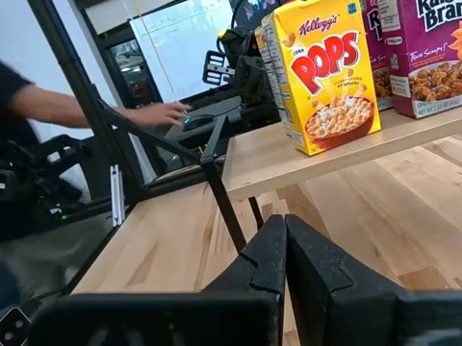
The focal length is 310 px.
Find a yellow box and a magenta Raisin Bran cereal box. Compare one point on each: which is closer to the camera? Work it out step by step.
Yellow box: at (314, 28), depth ≈ 24.6 cm
Magenta Raisin Bran cereal box: at (376, 46), depth ≈ 31.3 cm
Comparison: 24.6 < 31.3
Closer to the camera: yellow box
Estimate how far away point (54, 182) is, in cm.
83.3
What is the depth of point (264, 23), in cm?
25.9
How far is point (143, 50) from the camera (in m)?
3.449
